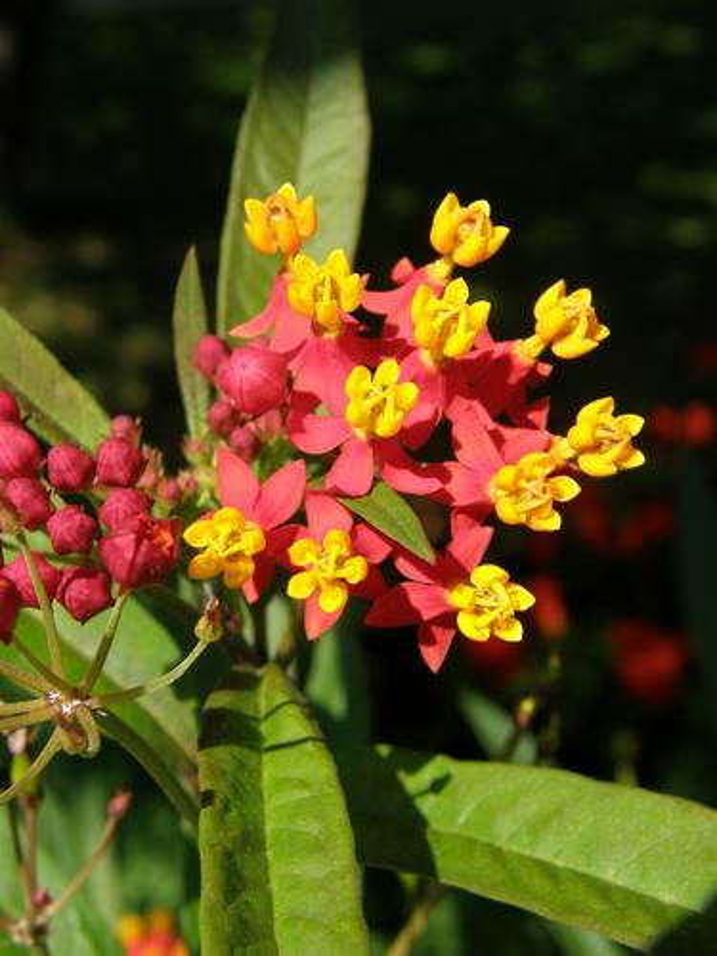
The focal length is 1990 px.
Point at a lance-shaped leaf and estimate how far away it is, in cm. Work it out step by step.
Location: (188, 343)
Edge pixels: (190, 249), (194, 434)
Apparent size = sqrt((194 - 190)**2 + (434 - 249)**2) = 185 px
Real size ~ 1.8 cm
Distance = focal length * real size / apparent size = 1990 * 1.8 / 185 = 19.4 cm
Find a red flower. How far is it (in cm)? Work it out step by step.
Location: (262, 509)
Edge pixels: (226, 448), (264, 589)
Apparent size = sqrt((264 - 226)**2 + (589 - 448)**2) = 146 px
Real size ~ 1.2 cm
Distance = focal length * real size / apparent size = 1990 * 1.2 / 146 = 16.4 cm
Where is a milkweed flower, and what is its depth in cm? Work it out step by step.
Location: (368, 431)
Edge pixels: (293, 402), (440, 478)
Apparent size = sqrt((440 - 293)**2 + (478 - 402)**2) = 165 px
Real size ~ 1.4 cm
Distance = focal length * real size / apparent size = 1990 * 1.4 / 165 = 16.9 cm
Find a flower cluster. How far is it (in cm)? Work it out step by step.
Location: (391, 429)
Edge pixels: (318, 635), (456, 195)
Apparent size = sqrt((456 - 318)**2 + (635 - 195)**2) = 461 px
Real size ~ 4.0 cm
Distance = focal length * real size / apparent size = 1990 * 4.0 / 461 = 17.3 cm
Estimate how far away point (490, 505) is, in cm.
16.8
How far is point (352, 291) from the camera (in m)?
0.174
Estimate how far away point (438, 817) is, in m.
0.177
